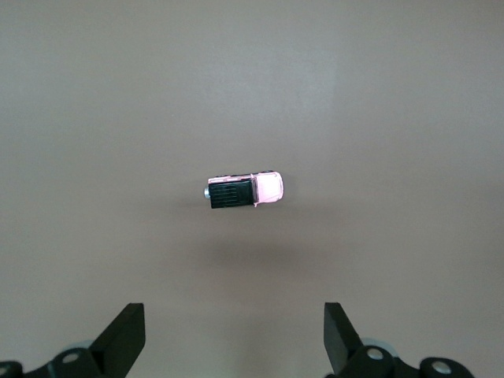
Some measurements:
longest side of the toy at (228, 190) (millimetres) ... 128
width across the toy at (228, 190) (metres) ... 0.051
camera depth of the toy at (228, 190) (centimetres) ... 49.4
